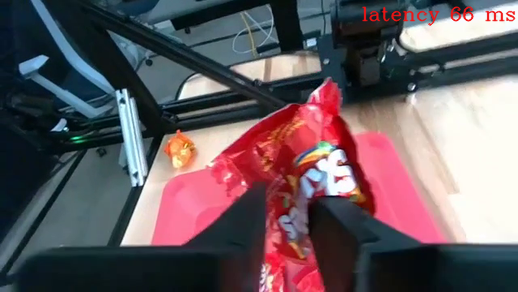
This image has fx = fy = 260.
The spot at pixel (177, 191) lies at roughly 0.312 m from the camera.
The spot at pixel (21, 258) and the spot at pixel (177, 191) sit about 1.782 m from each other.
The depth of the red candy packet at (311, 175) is 0.095 m.
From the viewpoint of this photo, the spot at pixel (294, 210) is 0.101 m away.
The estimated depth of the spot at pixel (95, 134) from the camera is 0.524 m.
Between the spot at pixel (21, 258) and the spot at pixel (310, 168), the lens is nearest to the spot at pixel (310, 168).
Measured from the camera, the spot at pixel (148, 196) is 0.394 m away.
